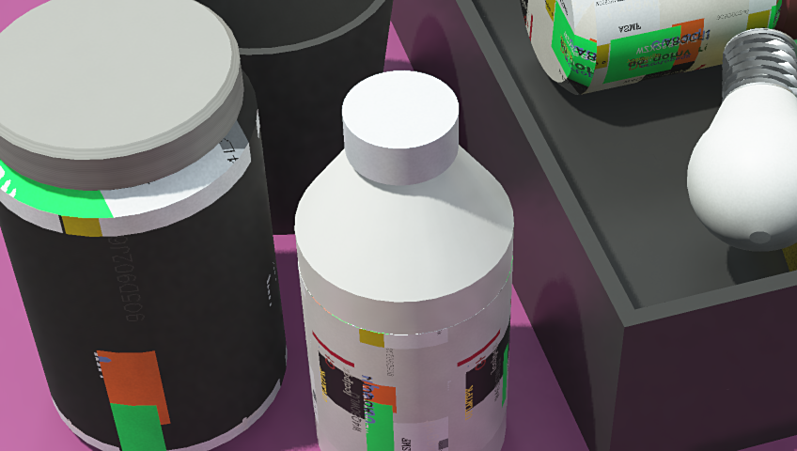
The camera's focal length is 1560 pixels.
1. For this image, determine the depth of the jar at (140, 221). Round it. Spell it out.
forty-one centimetres
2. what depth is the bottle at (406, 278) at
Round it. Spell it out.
forty-one centimetres
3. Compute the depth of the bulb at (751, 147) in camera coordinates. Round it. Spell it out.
forty-eight centimetres
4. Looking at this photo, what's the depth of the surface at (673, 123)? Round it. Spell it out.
fifty-nine centimetres
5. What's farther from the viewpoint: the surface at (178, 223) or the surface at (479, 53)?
the surface at (479, 53)
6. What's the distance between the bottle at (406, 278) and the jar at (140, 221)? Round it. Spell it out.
seven centimetres
